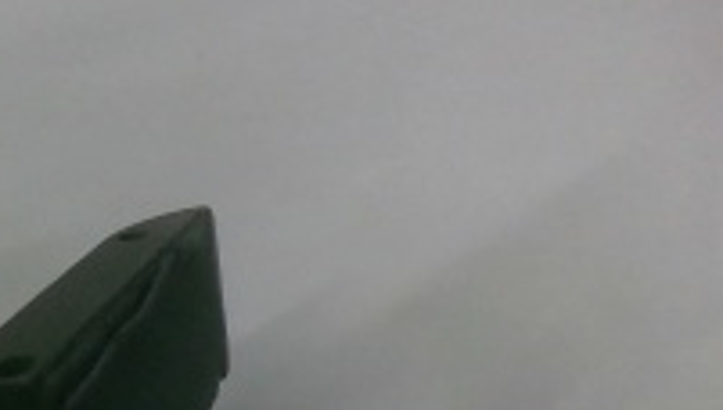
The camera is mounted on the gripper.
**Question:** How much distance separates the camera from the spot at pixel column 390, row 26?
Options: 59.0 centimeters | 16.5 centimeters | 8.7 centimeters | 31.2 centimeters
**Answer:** 16.5 centimeters

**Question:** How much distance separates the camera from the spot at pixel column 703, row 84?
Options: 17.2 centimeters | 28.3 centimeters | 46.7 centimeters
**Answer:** 17.2 centimeters

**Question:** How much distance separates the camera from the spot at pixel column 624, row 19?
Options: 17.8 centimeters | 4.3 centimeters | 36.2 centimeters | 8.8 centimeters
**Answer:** 17.8 centimeters

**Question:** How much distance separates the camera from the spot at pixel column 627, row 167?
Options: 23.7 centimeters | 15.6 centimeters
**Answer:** 15.6 centimeters

